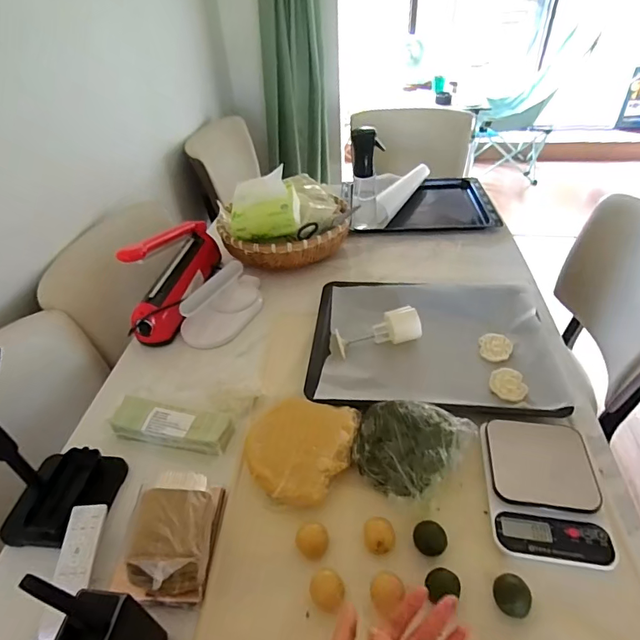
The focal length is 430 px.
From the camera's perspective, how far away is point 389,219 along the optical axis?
1.078 m

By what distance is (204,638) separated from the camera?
0.458 meters

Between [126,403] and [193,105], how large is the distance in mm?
1342

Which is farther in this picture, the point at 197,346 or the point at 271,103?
the point at 271,103

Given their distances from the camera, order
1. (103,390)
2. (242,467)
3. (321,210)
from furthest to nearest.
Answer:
1. (321,210)
2. (103,390)
3. (242,467)

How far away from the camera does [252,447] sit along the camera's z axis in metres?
0.590

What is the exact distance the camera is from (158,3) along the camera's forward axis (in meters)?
1.361

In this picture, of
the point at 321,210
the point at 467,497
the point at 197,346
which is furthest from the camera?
the point at 321,210

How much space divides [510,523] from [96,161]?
113.1 cm

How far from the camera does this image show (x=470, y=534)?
51.2 cm

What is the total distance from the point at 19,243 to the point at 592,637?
1005 millimetres

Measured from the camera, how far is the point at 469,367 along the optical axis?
722 millimetres

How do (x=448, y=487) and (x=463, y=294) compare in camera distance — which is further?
(x=463, y=294)

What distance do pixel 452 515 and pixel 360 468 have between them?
0.408 feet

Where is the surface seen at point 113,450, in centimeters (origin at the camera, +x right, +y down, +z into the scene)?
(-30.6, 19.2, 64.0)

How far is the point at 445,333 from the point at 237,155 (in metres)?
1.179

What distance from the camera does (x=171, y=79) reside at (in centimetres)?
145.7

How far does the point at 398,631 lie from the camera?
393 mm

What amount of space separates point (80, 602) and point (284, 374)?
0.401m

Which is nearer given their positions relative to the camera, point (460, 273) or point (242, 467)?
point (242, 467)

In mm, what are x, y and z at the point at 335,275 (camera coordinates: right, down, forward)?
(35, -102, 1001)

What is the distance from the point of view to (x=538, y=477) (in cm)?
53.4

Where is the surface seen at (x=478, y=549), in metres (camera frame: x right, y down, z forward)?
(0.182, 0.264, 0.496)
